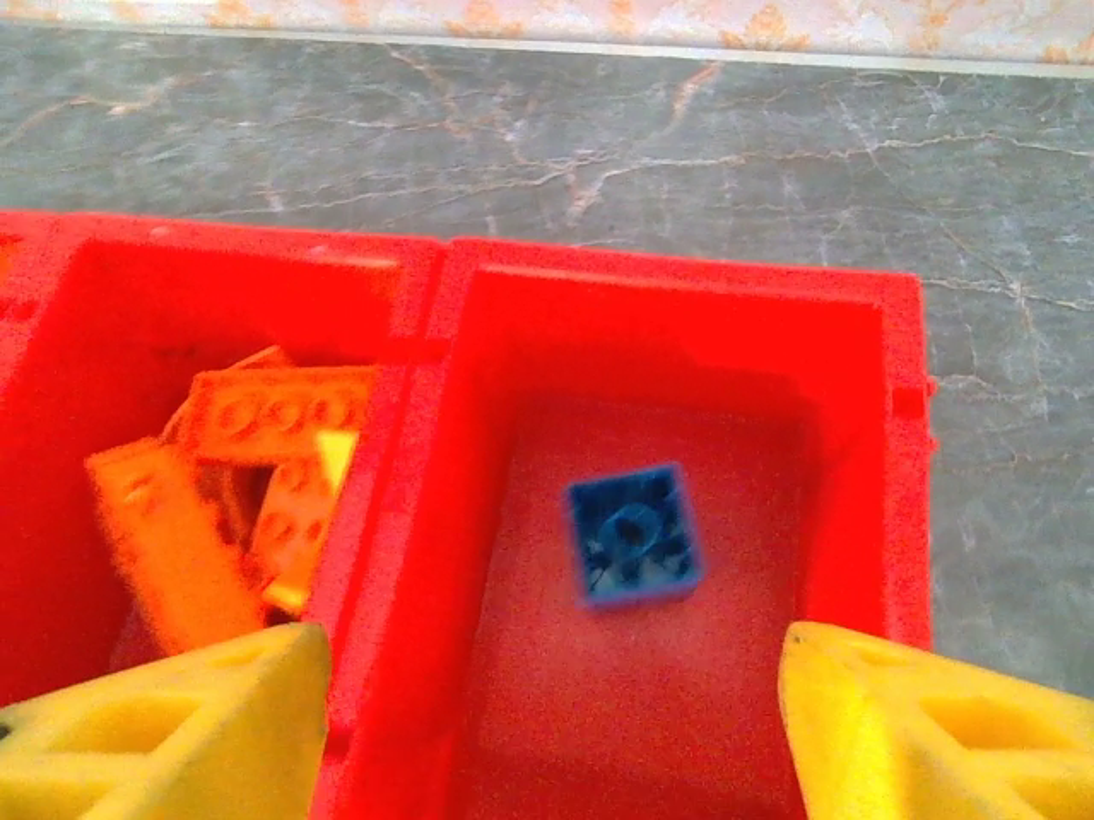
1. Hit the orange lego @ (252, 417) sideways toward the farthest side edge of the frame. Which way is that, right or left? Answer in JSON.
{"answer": "right"}
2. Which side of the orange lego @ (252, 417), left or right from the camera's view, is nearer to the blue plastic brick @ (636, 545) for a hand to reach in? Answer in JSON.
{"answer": "right"}
